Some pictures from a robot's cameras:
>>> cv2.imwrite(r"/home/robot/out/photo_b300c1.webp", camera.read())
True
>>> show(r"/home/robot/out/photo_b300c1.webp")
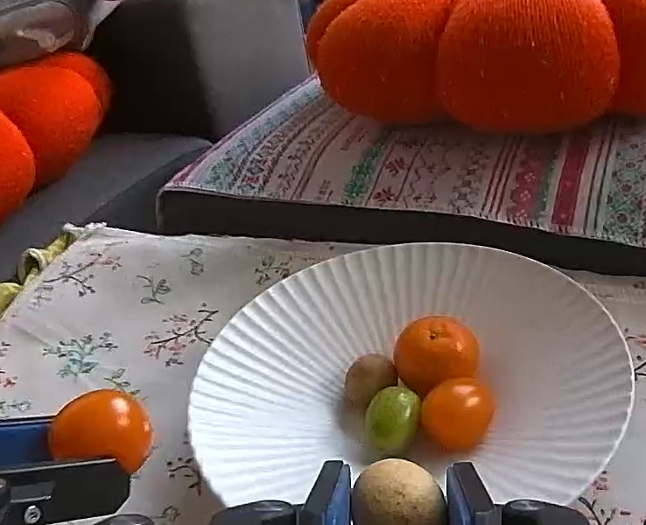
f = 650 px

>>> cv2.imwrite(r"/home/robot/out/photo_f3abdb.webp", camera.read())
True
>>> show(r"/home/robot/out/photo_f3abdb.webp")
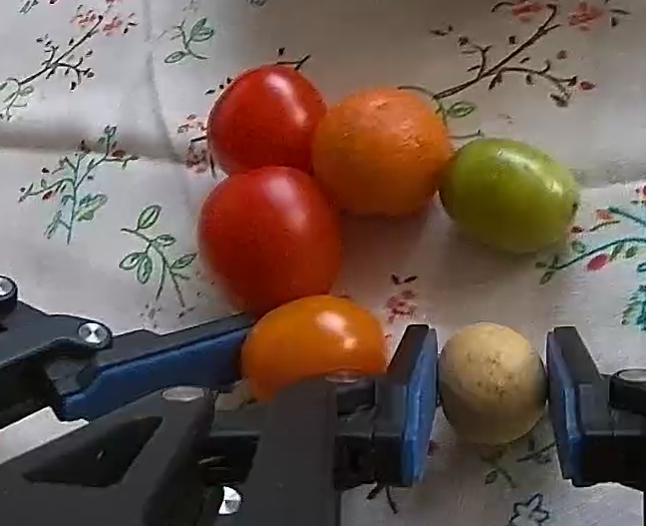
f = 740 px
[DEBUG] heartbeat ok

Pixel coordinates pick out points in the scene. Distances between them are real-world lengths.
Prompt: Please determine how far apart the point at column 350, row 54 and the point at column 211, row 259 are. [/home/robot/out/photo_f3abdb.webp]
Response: Looks like 9.1 cm.

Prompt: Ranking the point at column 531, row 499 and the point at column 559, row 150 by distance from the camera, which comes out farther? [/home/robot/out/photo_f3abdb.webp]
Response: The point at column 559, row 150 is further.

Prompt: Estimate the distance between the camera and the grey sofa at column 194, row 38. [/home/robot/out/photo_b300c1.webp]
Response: Its depth is about 63.8 cm.

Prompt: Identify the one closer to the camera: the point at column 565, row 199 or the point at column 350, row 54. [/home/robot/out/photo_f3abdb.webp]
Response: That would be the point at column 565, row 199.

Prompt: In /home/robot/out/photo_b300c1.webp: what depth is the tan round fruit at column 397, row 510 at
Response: I'd estimate 12.8 cm.

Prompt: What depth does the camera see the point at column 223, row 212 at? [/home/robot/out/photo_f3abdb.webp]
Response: Looks like 19.5 cm.

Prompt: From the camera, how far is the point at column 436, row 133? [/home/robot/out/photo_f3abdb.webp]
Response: It's 18.9 cm away.

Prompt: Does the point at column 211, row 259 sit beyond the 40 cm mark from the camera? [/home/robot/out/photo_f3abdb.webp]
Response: no

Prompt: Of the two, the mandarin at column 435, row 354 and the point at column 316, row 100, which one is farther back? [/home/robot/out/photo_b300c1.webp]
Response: The point at column 316, row 100 is the farther one.

